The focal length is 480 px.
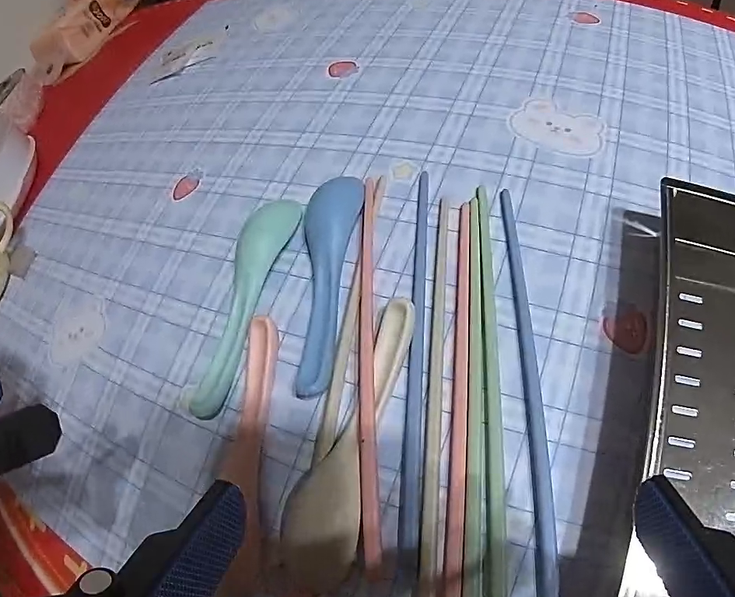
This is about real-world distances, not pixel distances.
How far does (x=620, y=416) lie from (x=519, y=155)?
0.571ft

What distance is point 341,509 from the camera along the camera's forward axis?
198mm

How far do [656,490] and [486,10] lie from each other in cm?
44.1

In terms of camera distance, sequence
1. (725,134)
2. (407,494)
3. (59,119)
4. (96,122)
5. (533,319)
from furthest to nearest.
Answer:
(59,119) → (96,122) → (725,134) → (533,319) → (407,494)

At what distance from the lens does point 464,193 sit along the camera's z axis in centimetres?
28.2

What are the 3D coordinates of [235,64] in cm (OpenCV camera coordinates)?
(-14.0, -23.7, 43.4)

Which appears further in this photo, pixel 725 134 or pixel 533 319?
pixel 725 134

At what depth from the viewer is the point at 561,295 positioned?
0.235 metres

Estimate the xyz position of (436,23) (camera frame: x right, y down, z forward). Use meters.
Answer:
(0.055, -0.256, 0.388)

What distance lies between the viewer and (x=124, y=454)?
10.11 inches

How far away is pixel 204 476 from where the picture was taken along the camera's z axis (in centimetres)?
23.8

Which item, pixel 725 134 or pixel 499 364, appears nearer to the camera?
pixel 499 364

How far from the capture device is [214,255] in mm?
309

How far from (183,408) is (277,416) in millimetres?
63

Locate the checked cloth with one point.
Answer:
[595, 61]

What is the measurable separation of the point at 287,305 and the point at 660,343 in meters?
0.197

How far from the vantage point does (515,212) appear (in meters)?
0.266

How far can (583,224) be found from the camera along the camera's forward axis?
252mm
